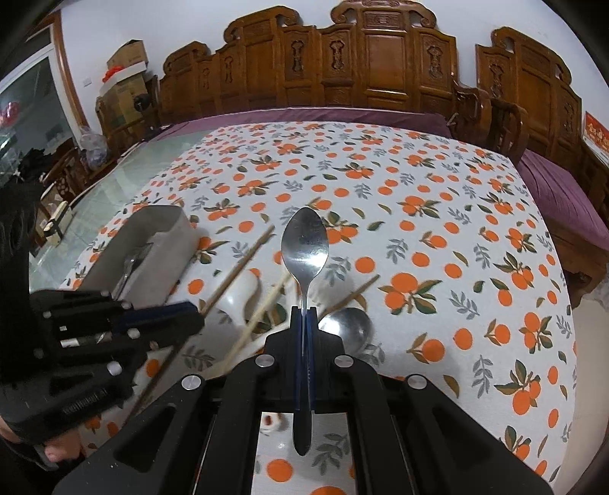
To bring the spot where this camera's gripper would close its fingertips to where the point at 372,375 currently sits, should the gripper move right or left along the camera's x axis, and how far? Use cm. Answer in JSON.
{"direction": "right", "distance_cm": 2.3}

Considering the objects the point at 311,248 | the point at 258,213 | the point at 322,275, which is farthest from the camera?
the point at 258,213

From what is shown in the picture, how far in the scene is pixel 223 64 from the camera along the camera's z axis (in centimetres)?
106.4

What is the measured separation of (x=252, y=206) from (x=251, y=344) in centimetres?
20.0

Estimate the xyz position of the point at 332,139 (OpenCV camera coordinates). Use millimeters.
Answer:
(62, -246, 448)

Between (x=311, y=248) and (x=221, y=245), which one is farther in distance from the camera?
(x=221, y=245)

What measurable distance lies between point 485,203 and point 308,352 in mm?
354

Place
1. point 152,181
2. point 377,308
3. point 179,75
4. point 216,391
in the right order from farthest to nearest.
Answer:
1. point 179,75
2. point 152,181
3. point 377,308
4. point 216,391

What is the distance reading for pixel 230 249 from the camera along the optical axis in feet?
0.904

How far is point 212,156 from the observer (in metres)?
0.490

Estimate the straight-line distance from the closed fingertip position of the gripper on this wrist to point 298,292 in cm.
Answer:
9.5

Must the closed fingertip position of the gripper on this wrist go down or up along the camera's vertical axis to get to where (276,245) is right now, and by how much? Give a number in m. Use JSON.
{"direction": "up", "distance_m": 0.049}

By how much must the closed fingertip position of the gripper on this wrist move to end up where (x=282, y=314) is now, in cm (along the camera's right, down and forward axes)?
(-2.0, 1.7, 8.3)

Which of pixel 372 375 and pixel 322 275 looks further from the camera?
pixel 322 275

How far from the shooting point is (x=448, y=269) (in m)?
0.214

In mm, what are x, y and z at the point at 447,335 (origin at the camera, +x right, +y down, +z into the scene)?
(129, 70, 172)

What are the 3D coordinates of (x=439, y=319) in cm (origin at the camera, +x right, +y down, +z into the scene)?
(12.5, 5.7, 18.3)

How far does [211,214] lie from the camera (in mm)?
330

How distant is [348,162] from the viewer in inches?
14.74

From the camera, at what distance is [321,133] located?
1.561 ft

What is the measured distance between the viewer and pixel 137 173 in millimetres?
565

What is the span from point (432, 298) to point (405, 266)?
0.149ft

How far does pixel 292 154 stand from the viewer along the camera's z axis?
42.2 cm

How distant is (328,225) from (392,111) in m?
0.948

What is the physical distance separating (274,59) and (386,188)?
1.231m

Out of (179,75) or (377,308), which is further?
(179,75)

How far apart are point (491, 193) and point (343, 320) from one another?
0.340m
